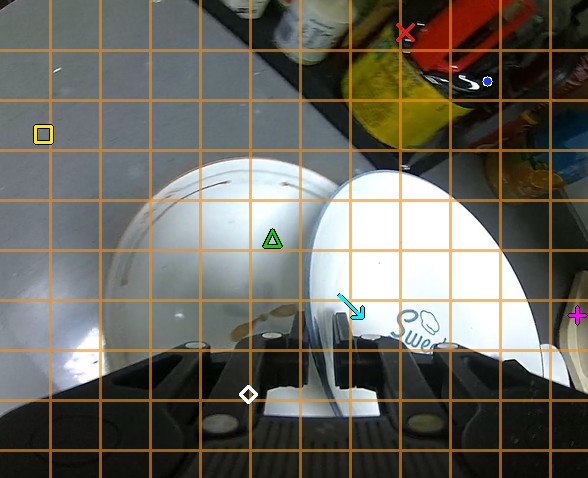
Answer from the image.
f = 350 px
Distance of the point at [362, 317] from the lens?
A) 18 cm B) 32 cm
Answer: A)
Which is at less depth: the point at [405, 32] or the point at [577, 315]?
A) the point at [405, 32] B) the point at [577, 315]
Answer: A)
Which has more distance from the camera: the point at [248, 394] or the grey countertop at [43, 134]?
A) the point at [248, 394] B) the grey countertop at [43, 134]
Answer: B)
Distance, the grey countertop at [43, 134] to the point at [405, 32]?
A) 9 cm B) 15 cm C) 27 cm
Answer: C)
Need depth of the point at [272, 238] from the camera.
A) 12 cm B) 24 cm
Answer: B)
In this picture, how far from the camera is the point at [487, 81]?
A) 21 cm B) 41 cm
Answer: A)
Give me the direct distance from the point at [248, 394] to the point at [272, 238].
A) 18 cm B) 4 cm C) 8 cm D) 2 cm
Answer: A)
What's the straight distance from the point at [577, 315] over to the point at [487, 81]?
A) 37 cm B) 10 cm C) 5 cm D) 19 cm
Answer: A)
